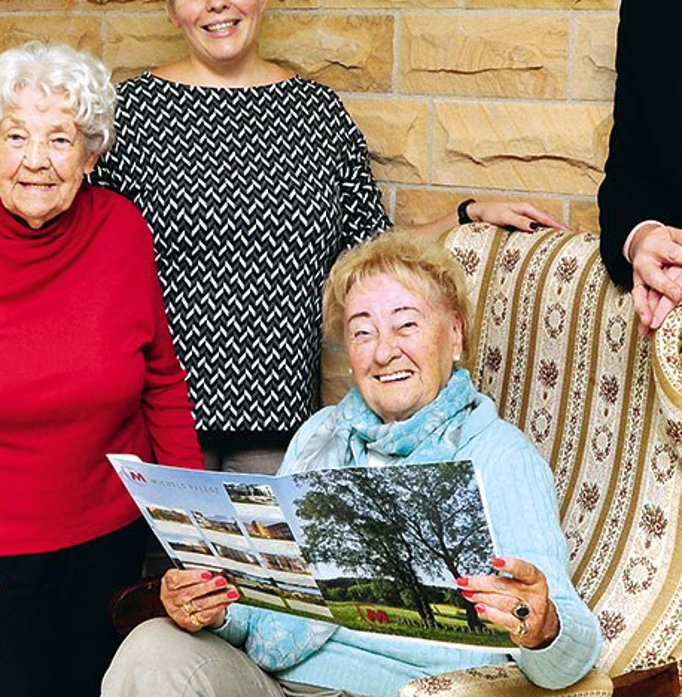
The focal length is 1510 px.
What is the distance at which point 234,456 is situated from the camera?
2.68 metres

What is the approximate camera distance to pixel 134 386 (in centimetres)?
234

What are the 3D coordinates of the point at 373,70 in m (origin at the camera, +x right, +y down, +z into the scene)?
(0.06, -0.52, 2.81)

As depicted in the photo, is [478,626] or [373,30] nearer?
[478,626]

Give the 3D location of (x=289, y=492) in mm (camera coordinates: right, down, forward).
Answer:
(-56, 158, 1676)

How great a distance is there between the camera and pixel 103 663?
2.44 m

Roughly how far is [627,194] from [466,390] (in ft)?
1.45

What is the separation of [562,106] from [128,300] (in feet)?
2.71

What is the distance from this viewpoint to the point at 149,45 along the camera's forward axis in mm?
3071

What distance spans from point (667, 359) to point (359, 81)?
42.5 inches

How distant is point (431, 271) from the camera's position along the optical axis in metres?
2.08

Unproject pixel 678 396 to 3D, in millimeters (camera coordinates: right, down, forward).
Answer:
(445, 64, 1978)

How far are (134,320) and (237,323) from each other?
0.25m

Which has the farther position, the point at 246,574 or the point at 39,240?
the point at 39,240

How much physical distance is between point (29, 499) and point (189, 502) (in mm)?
570

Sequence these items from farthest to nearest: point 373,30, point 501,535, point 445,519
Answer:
point 373,30 > point 501,535 > point 445,519

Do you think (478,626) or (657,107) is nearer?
(478,626)

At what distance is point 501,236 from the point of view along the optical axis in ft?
7.98

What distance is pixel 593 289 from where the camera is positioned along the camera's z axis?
225 centimetres

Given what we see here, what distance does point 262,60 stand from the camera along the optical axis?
2.82 meters

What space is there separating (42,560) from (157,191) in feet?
2.08

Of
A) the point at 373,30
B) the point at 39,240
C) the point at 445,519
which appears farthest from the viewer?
the point at 373,30

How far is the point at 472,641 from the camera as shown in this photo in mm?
1700
